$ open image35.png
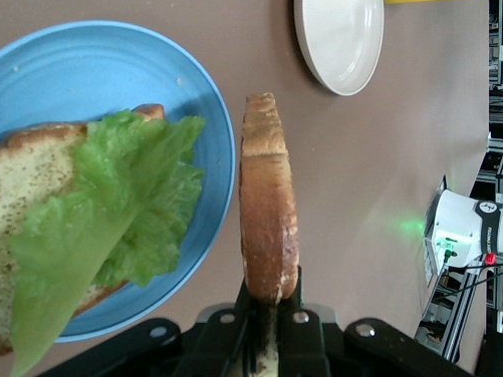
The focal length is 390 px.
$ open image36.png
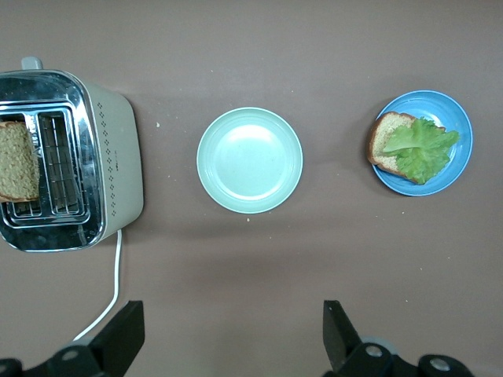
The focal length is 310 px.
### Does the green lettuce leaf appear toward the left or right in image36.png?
Right.

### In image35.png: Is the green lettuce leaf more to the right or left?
Left.

